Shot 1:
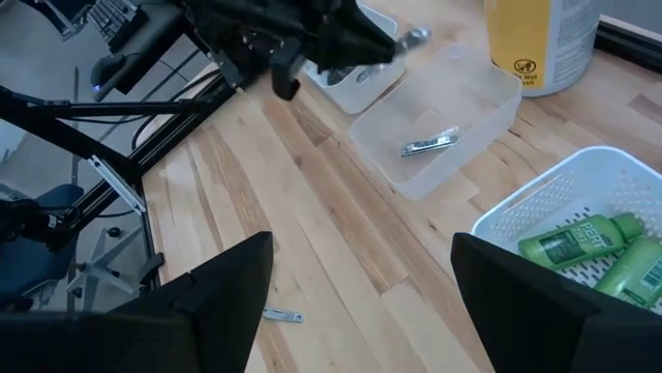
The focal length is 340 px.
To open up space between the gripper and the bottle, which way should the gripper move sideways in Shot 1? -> Left
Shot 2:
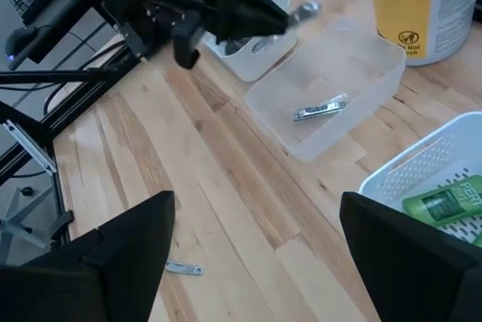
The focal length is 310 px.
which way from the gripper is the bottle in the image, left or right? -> Right
